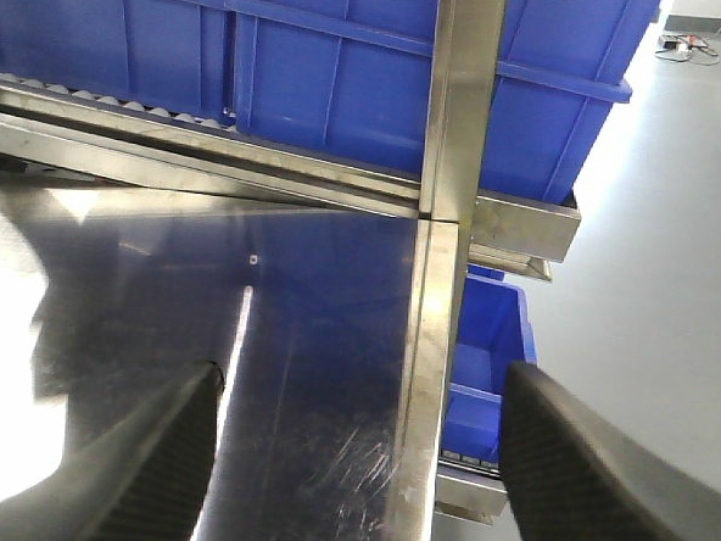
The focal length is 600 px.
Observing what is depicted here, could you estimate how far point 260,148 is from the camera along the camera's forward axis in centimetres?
73.9

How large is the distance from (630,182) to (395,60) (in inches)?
78.41

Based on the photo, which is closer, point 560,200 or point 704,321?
point 560,200

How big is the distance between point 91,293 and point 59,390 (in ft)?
0.404

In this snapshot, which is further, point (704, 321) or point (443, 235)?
point (704, 321)

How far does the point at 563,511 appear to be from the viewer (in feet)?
0.312

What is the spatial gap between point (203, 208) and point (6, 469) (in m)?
0.367

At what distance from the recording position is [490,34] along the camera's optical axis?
22.58 inches

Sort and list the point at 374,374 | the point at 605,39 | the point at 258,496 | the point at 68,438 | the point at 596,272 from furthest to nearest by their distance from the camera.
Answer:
the point at 596,272, the point at 605,39, the point at 374,374, the point at 68,438, the point at 258,496

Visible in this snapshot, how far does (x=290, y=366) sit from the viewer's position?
49.9cm

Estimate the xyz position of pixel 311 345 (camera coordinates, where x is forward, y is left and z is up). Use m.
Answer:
(0.521, 0.043, -0.065)

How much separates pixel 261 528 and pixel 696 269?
1.904m

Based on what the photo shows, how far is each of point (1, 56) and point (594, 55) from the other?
77.0 centimetres

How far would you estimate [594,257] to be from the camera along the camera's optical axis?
1.936 m

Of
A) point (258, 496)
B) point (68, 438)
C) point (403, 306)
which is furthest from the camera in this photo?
point (403, 306)

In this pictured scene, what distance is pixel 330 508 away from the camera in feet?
1.291

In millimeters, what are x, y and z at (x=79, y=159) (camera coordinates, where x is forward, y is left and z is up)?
(739, 344, 137)

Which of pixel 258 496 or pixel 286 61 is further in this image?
pixel 286 61

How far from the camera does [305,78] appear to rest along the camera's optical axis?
0.728 metres

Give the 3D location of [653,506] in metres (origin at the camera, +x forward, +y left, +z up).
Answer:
(0.074, -0.035, -0.028)

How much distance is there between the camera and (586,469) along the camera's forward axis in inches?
3.44

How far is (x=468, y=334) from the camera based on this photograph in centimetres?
127.9

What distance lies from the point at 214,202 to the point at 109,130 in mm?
175
